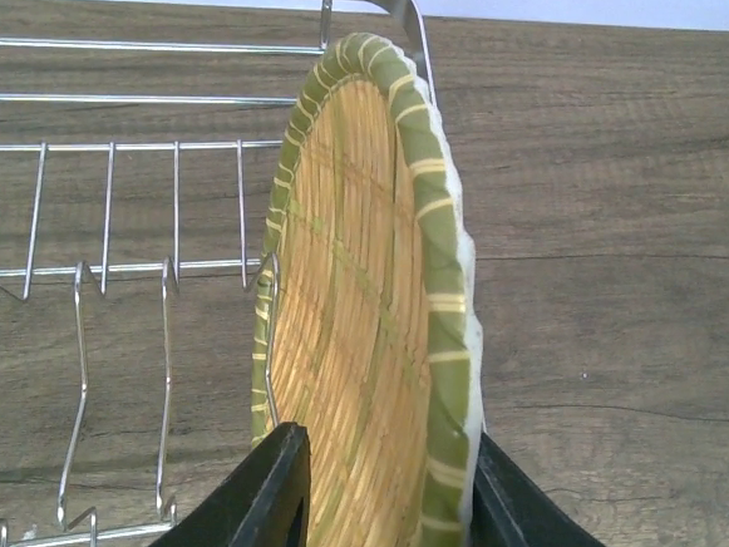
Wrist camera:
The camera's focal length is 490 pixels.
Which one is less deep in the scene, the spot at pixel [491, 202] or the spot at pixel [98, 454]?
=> the spot at pixel [98, 454]
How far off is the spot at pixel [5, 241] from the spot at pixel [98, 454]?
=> approx. 4 inches
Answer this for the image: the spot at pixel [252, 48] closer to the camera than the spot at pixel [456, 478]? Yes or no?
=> no
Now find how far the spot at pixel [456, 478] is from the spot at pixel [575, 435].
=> approx. 9 inches
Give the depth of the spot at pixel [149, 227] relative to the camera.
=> approx. 10 inches
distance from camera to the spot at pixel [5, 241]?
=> approx. 9 inches
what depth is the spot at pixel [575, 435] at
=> approx. 10 inches
